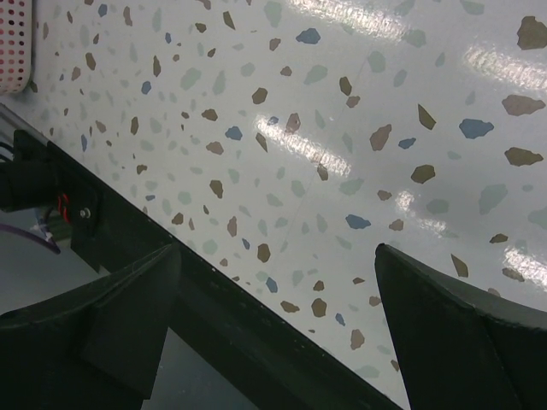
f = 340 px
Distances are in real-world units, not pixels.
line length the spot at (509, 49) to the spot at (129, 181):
37.3 centimetres
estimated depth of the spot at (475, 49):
20.2 centimetres
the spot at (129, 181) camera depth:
39.1 centimetres
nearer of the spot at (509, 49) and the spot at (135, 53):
The spot at (509, 49)
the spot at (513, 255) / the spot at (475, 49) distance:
13.2 centimetres
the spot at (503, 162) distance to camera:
20.7 centimetres
